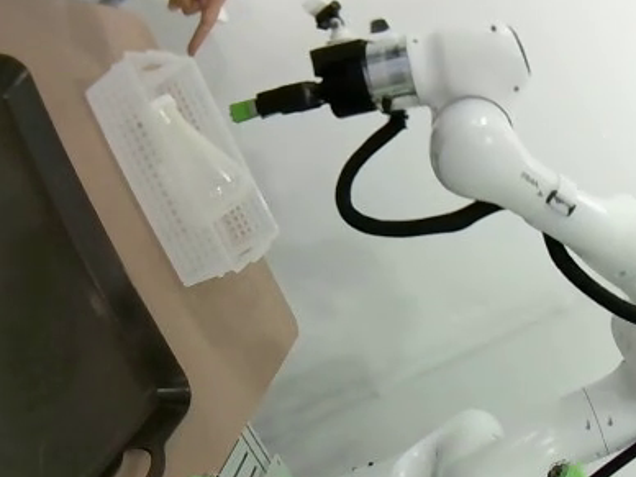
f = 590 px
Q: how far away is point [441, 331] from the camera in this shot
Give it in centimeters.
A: 161.7 centimeters
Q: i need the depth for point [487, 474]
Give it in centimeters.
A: 74.7 centimeters
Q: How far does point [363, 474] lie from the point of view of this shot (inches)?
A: 35.0 inches
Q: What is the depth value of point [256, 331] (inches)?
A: 32.2 inches
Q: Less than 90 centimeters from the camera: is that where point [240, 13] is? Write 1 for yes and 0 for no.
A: 0
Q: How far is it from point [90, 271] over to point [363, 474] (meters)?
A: 0.566 meters
